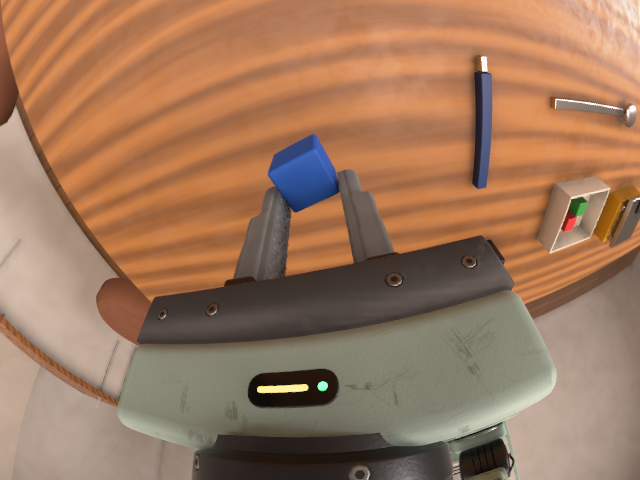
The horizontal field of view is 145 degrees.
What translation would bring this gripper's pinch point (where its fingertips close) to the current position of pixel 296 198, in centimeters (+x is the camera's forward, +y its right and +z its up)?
(-1.1, -0.9, -0.6)

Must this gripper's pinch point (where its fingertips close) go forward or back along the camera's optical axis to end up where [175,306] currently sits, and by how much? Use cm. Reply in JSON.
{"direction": "back", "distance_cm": 8.0}

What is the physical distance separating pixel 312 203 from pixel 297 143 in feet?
0.123

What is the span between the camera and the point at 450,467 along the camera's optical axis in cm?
3.1

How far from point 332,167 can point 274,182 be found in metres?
0.038

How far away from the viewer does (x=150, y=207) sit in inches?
11.88

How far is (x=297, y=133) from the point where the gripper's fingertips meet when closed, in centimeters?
13.6

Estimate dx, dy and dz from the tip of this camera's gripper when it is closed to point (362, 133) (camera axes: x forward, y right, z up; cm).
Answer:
(10.5, 5.0, 8.7)

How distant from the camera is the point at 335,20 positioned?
17.6cm

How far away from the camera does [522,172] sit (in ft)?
0.917

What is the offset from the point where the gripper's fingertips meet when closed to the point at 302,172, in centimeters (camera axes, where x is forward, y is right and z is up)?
(-2.1, -0.5, 0.6)

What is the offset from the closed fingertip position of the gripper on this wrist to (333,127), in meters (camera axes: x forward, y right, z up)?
(0.101, 0.019, 0.091)

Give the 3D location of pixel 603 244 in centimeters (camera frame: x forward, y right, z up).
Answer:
(39.5, 81.6, -1.3)

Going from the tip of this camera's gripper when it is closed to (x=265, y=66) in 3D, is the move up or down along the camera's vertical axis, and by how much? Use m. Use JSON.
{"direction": "up", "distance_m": 0.142}

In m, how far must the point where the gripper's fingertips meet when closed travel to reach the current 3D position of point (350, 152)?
0.143

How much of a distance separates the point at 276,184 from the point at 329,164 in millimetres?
33

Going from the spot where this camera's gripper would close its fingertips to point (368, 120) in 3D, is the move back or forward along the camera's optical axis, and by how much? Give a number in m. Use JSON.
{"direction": "forward", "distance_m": 0.096}

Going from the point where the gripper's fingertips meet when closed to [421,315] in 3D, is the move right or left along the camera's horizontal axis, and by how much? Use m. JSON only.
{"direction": "right", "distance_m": 0.026}

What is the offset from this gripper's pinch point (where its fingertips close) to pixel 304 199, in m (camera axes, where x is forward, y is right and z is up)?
(-0.011, -0.004, -0.006)

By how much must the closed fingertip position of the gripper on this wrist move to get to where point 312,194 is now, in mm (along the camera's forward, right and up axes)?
(-13, 0, -4)
